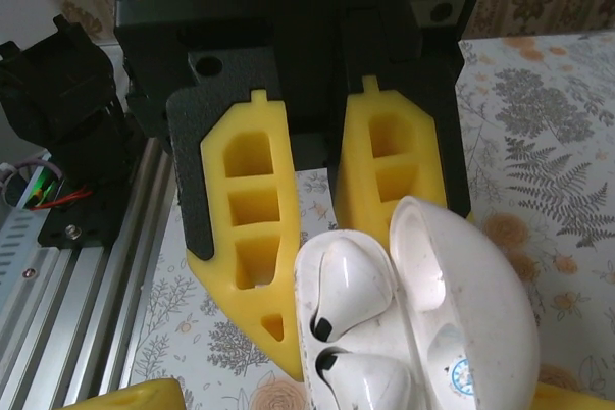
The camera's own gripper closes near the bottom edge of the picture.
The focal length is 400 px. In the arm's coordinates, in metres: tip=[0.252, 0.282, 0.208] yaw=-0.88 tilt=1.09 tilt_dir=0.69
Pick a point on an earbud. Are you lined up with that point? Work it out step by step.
Earbud: pixel (356, 291)
Going straight down, the gripper lands at: (331, 396)
Gap right in the image: about 0.005 m
Gap up in the image: about 0.009 m
Image right, in the arm's axes = (cos(yaw), sin(yaw)) = (cos(-0.88), sin(-0.88)) = (0.637, -0.771)
Image up, in the arm's axes = (-sin(yaw), cos(yaw)) = (0.771, 0.637)
Move = gap right * image right + gap up * image up = 0.005 * (0.637, -0.771) + 0.009 * (0.771, 0.637) = (0.010, 0.002) m
New position = tip + move = (0.252, 0.282) + (0.010, 0.002) = (0.262, 0.284) m
Length of the move = sqrt(0.010^2 + 0.002^2) = 0.010 m
Lined up (within 0.02 m)? 0.010 < 0.02, so yes
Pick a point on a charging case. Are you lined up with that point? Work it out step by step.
Charging case: pixel (458, 323)
Going straight down, the gripper lands at: (331, 396)
Gap right in the image: about 0.019 m
Gap up in the image: about -0.002 m
Image right, in the arm's axes = (cos(yaw), sin(yaw)) = (cos(-0.88), sin(-0.88)) = (0.637, -0.771)
Image up, in the arm's axes = (-sin(yaw), cos(yaw)) = (0.771, 0.637)
Move = gap right * image right + gap up * image up = 0.019 * (0.637, -0.771) + (-0.002) * (0.771, 0.637) = (0.011, -0.016) m
New position = tip + move = (0.252, 0.282) + (0.011, -0.016) = (0.263, 0.266) m
Length of the move = sqrt(0.011^2 + (-0.016)^2) = 0.019 m
Lined up (within 0.02 m)? 0.019 < 0.02, so yes
